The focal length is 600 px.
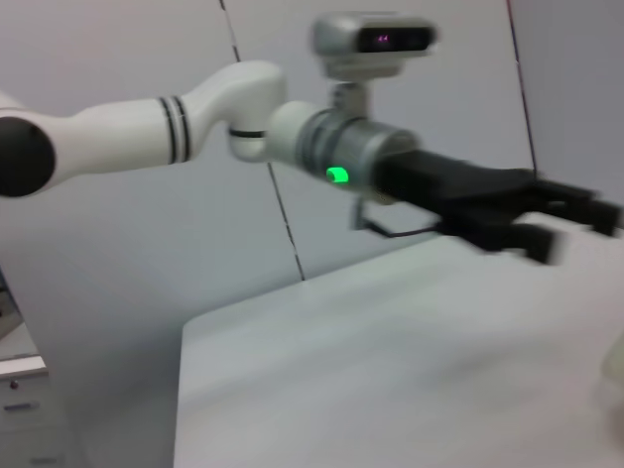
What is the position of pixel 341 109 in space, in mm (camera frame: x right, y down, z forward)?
(26, -110, 532)

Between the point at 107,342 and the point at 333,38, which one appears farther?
the point at 107,342

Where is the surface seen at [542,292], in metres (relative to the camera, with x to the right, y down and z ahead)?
(0.261, 0.066, 0.684)

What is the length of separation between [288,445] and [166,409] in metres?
0.463

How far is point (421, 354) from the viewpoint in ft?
2.054

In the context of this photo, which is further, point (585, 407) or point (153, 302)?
point (153, 302)

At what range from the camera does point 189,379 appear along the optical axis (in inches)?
28.15

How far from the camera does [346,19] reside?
46.8cm

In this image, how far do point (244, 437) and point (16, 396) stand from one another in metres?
1.141

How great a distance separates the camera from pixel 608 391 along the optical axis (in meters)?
0.492

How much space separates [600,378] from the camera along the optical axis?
51.1cm

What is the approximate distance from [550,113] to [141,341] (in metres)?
0.688

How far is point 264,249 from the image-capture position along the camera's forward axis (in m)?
0.909

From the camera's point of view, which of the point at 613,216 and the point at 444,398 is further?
the point at 444,398

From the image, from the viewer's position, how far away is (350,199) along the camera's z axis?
91.5cm

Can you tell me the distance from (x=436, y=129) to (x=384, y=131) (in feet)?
1.453

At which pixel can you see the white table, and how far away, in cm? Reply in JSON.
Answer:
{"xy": [390, 372], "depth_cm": 60.9}

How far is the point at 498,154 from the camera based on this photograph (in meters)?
0.936
